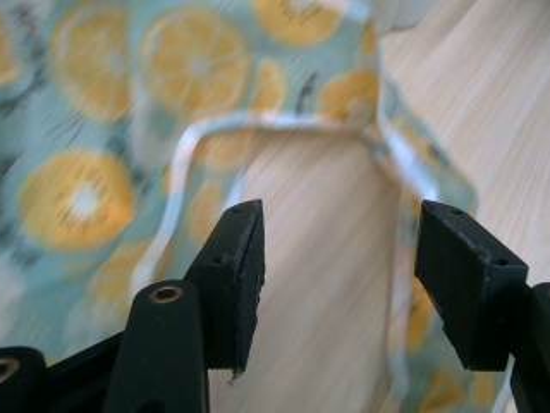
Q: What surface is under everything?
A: It is a light, wood-grained surface.
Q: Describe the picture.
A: Two black gripper fingers are open above a light blue-green fabric item with a yellow citrus and fruit print and white edging, lying on a pale wood-grained surface.
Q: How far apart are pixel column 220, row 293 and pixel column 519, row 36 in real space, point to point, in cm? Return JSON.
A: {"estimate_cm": 27.2}
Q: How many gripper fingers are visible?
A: Two
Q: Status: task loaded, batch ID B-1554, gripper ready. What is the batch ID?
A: B-1554
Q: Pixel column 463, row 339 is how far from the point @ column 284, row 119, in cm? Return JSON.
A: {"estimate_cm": 14.3}
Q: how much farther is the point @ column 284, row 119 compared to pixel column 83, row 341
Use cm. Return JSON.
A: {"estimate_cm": 4.6}
